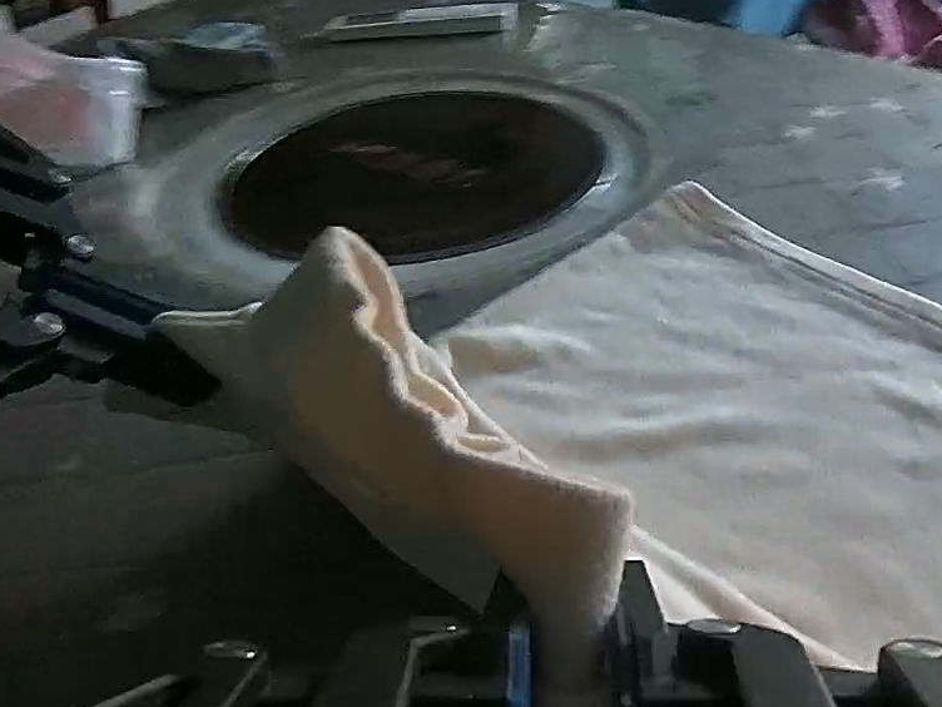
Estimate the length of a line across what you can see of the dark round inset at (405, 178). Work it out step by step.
Actual size ≈ 22.9 cm
Edges: (224, 202), (605, 153)
Size in the image = √((605 - 224)² + (202 - 153)²) = 384 px
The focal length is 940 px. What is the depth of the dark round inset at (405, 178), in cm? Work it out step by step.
Depth = focal length · actual size / size in the image = 940 · 22.9 / 384 = 56.1 cm
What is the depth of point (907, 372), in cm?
35.4
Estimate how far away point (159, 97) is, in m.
0.659
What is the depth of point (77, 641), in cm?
26.4
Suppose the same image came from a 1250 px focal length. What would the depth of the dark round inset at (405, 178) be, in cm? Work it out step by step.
Depth = focal length · actual size / size in the image = 1250 · 22.9 / 384 = 74.5 cm
